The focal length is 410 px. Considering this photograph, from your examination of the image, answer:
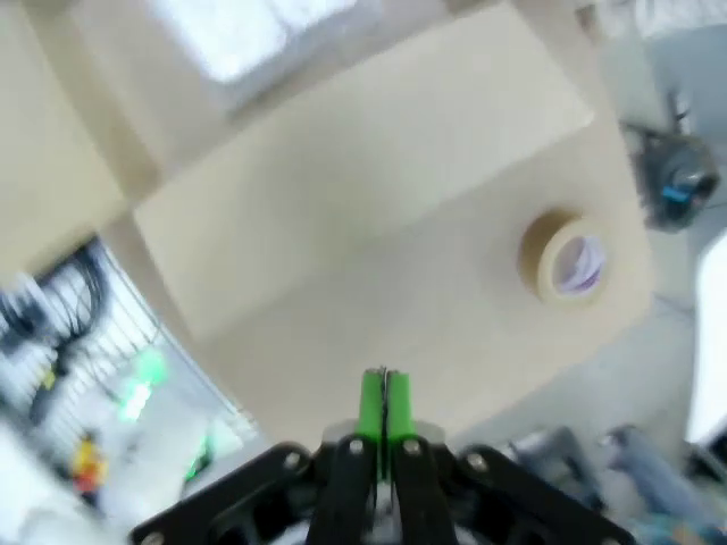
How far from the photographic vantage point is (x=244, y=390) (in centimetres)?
47.5

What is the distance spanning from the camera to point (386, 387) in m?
0.133

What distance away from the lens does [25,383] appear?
0.568 m

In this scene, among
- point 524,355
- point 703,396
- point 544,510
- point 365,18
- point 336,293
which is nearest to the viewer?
point 544,510

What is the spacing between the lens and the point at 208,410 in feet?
2.104

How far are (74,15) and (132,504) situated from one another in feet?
1.871

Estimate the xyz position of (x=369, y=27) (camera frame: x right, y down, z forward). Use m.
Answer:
(0.005, -0.247, 0.350)

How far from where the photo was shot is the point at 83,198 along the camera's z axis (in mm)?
251

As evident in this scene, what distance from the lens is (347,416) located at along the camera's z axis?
512mm

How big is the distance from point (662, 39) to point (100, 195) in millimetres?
2006

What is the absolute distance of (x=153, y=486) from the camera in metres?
0.439

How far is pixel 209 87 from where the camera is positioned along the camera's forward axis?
13.62 inches

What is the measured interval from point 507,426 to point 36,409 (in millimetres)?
1769

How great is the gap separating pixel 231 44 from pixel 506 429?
185.7cm

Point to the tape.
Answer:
[563,257]

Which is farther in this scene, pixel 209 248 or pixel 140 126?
pixel 140 126

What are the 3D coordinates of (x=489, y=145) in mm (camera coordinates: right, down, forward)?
(83, -91, 258)

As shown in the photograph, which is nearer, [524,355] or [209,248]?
[209,248]
